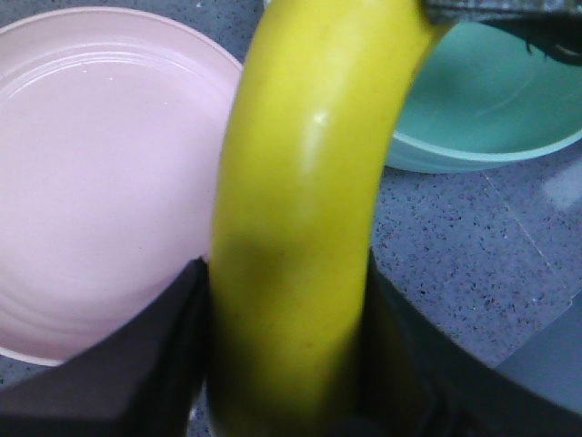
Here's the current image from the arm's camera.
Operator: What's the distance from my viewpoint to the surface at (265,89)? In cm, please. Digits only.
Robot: 9.4
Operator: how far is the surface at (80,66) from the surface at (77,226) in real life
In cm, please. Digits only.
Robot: 9.6
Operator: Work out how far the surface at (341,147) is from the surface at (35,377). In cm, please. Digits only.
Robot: 6.7
